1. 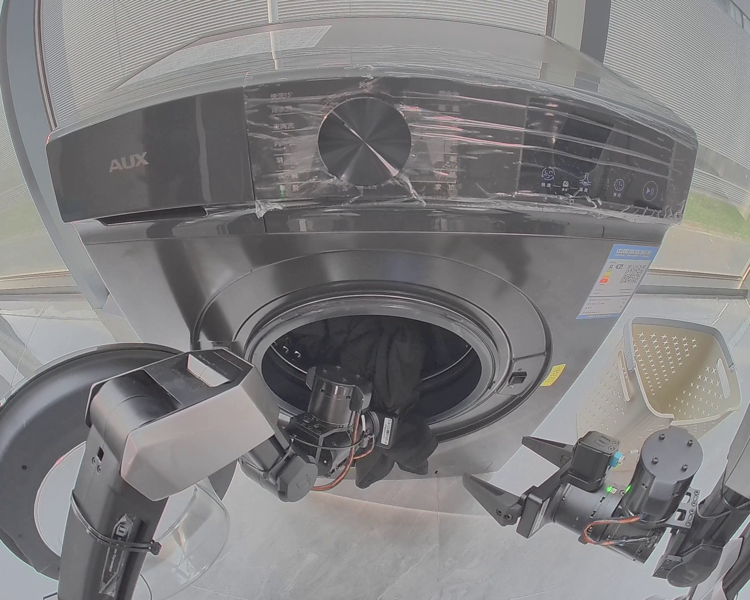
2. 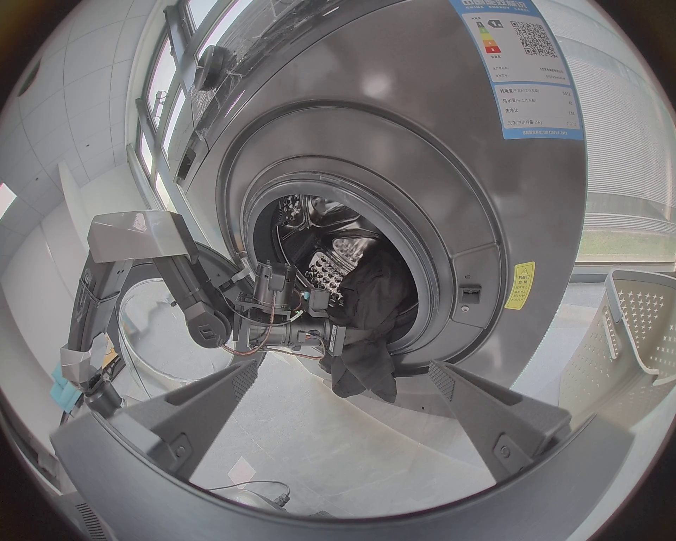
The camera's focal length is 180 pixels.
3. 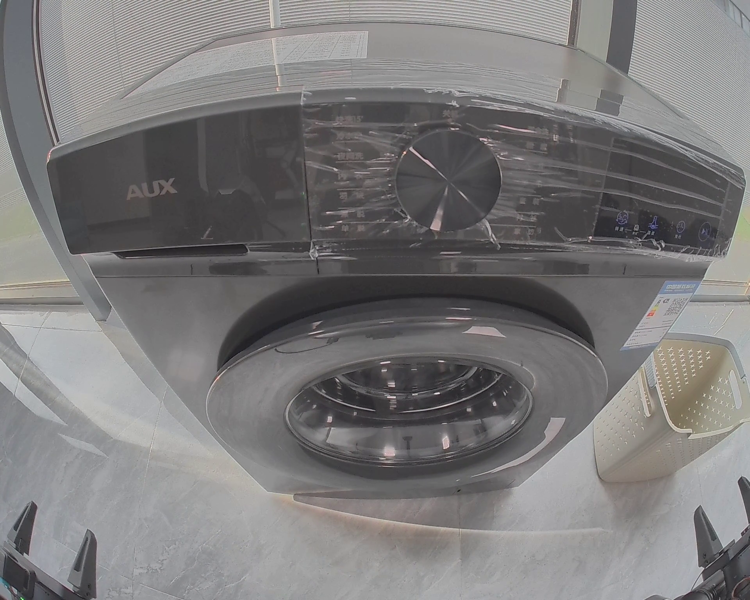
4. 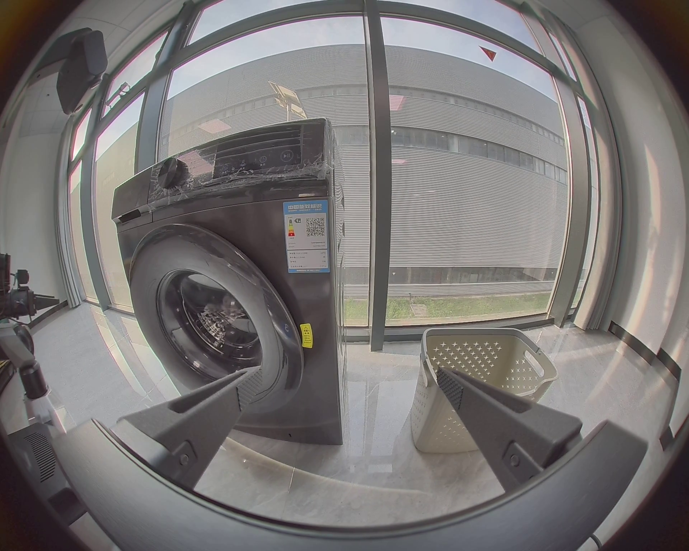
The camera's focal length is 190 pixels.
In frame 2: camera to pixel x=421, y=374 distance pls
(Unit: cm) About 27.4 centimetres.
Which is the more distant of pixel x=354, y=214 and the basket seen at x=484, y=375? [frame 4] The farther one is pixel x=354, y=214.
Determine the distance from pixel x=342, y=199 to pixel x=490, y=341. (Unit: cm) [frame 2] Roughly 22.8 centimetres.
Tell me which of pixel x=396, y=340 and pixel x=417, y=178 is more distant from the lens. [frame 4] That's pixel x=396, y=340.
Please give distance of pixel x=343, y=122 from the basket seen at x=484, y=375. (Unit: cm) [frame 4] That's roughly 122.3 centimetres.
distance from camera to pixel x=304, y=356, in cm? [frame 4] About 34.0 centimetres from the camera.
